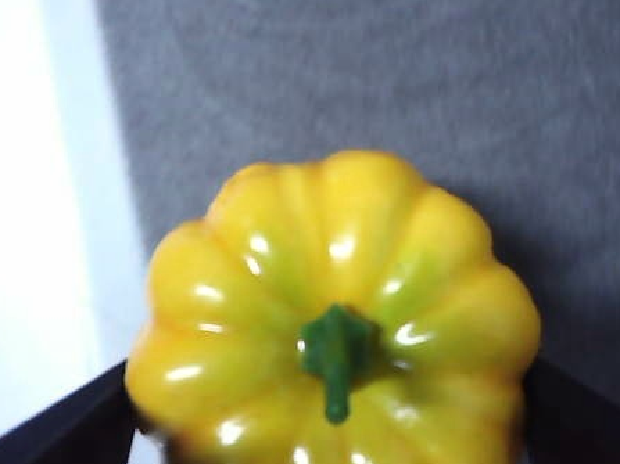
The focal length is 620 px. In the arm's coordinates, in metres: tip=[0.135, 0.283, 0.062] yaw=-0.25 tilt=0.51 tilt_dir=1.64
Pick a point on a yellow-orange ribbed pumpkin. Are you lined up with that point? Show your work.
Yellow-orange ribbed pumpkin: at (330, 356)
Spot straight below the gripper: (332, 377)
Offset right in the picture ≈ 0.004 m
Offset up in the picture ≈ 0.006 m
Picture right, in the arm's axes = (cos(yaw), sin(yaw)) = (cos(-0.25), sin(-0.25)) = (0.969, -0.247)
Picture up, in the arm's axes = (-sin(yaw), cos(yaw)) = (0.247, 0.969)
Move = offset right × picture right + offset up × picture up = 0.004 × (0.969, -0.247) + 0.006 × (0.247, 0.969) = (0.005, 0.005) m
Target = tip + move = (0.135, 0.283) + (0.005, 0.005) = (0.140, 0.288) m
Distance to move = √(0.005² + 0.005²) = 0.007 m
Lined up (within 0.02 m)? 0.007 < 0.02, so yes
